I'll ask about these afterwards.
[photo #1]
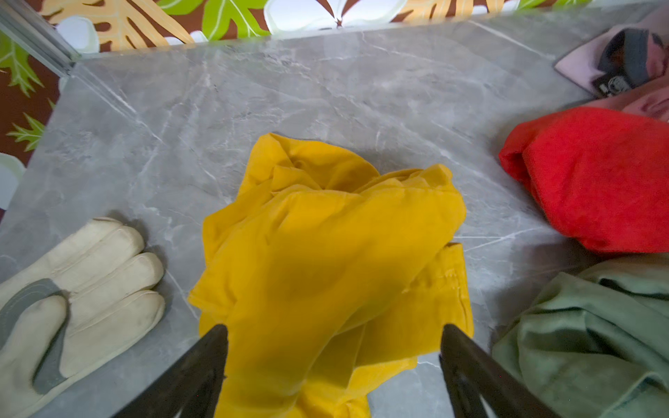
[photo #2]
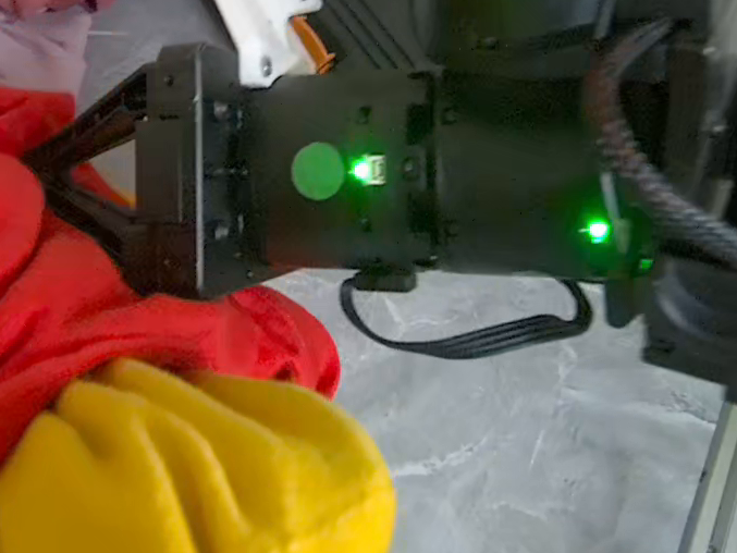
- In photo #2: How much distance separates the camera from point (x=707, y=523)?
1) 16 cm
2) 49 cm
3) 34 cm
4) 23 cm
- 2
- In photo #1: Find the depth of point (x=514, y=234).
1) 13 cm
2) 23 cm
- 2
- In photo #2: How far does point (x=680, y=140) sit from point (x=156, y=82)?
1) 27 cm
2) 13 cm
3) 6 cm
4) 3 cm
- 2
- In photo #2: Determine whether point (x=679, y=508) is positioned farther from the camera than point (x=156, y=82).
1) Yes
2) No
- 1
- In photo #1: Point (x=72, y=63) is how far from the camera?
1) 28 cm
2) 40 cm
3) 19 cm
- 2
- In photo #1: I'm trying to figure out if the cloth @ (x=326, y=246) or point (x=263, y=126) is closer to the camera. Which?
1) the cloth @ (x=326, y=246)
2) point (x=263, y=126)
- 1
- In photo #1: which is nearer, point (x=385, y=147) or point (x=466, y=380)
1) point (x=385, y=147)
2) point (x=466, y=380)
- 2
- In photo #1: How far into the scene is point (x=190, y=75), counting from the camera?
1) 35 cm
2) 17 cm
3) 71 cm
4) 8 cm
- 1
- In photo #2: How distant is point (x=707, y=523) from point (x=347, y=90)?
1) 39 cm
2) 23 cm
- 1
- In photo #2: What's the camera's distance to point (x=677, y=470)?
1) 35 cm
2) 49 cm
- 2
